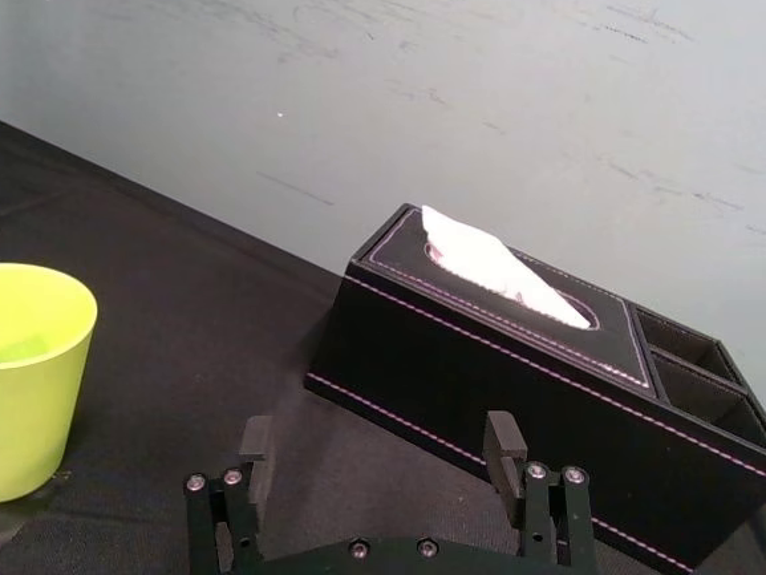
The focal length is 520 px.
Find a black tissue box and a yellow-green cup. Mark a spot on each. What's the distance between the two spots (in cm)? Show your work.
Black tissue box: at (513, 363), depth ≈ 27.3 cm
Yellow-green cup: at (1, 376), depth ≈ 17.0 cm
Difference in the image plane ≈ 20.1 cm
Depth difference = 27.3 - 17.0 = 10.3 cm
Distance = √(difference in the image plane² + depth difference²) = √(20.1² + 10.3²) = 22.6 cm
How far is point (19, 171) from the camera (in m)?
0.44
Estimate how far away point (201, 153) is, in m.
0.76
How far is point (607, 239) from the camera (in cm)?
62.1
